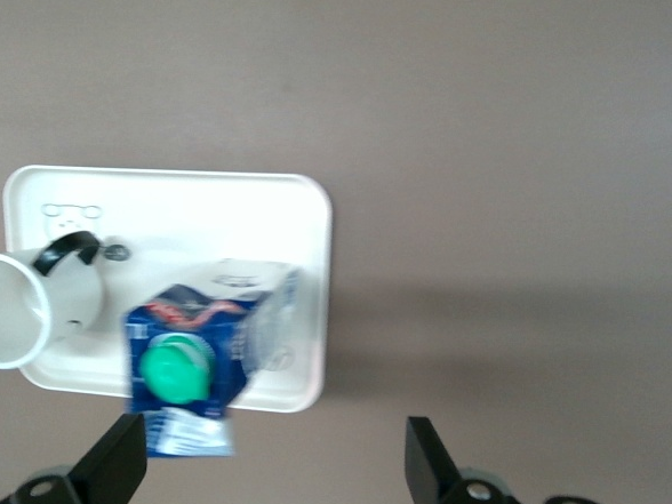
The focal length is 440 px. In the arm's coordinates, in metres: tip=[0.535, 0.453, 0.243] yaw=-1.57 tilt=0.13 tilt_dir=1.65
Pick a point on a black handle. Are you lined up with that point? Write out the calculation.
Black handle: at (81, 241)
Spot straight below the gripper: (328, 299)
Error right in the image: about -0.204 m
Error up in the image: about 0.056 m
Image right, in the arm's axes = (cos(yaw), sin(yaw)) = (cos(-1.57), sin(-1.57)) = (0.001, -1.000)
Image up, in the arm's axes = (-sin(yaw), cos(yaw)) = (1.000, 0.001)
Move = error right * image right + error up * image up = -0.204 * (0.001, -1.000) + 0.056 * (1.000, 0.001) = (0.056, 0.204) m
New position = tip + move = (0.535, 0.453) + (0.056, 0.204) = (0.591, 0.657) m
Length of the move = sqrt(0.056^2 + 0.204^2) = 0.212 m
Lined up (within 0.02 m)? 0.212 >= 0.02, so no
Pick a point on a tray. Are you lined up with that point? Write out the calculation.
Tray: at (160, 222)
Spot straight below the gripper: (328, 299)
Error right in the image: about -0.157 m
Error up in the image: about 0.071 m
Image right, in the arm's axes = (cos(yaw), sin(yaw)) = (cos(-1.57), sin(-1.57)) = (0.001, -1.000)
Image up, in the arm's axes = (-sin(yaw), cos(yaw)) = (1.000, 0.001)
Move = error right * image right + error up * image up = -0.157 * (0.001, -1.000) + 0.071 * (1.000, 0.001) = (0.071, 0.157) m
New position = tip + move = (0.535, 0.453) + (0.071, 0.157) = (0.606, 0.610) m
Length of the move = sqrt(0.071^2 + 0.157^2) = 0.172 m
Lined up (within 0.02 m)? 0.172 >= 0.02, so no
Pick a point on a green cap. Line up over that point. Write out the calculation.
Green cap: at (177, 365)
Spot straight below the gripper: (328, 299)
Error right in the image: about -0.059 m
Error up in the image: about 0.006 m (as if seen from straight overhead; perspective puts the point's pixel below the landing spot)
Image right, in the arm's axes = (cos(yaw), sin(yaw)) = (cos(-1.57), sin(-1.57)) = (0.001, -1.000)
Image up, in the arm's axes = (-sin(yaw), cos(yaw)) = (1.000, 0.001)
Move = error right * image right + error up * image up = -0.059 * (0.001, -1.000) + 0.006 * (1.000, 0.001) = (0.006, 0.059) m
New position = tip + move = (0.535, 0.453) + (0.006, 0.059) = (0.541, 0.512) m
Length of the move = sqrt(0.006^2 + 0.059^2) = 0.059 m
Already lined up (within 0.02 m)? 0.059 >= 0.02, so no
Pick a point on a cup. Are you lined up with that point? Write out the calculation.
Cup: at (10, 304)
Spot straight below the gripper: (328, 299)
Error right in the image: about -0.300 m
Error up in the image: about -0.005 m
Image right, in the arm's axes = (cos(yaw), sin(yaw)) = (cos(-1.57), sin(-1.57)) = (0.001, -1.000)
Image up, in the arm's axes = (-sin(yaw), cos(yaw)) = (1.000, 0.001)
Move = error right * image right + error up * image up = -0.300 * (0.001, -1.000) + (-0.005) * (1.000, 0.001) = (-0.005, 0.300) m
New position = tip + move = (0.535, 0.453) + (-0.005, 0.300) = (0.530, 0.753) m
Length of the move = sqrt((-0.005)^2 + 0.300^2) = 0.300 m
Lined up (within 0.02 m)? 0.300 >= 0.02, so no
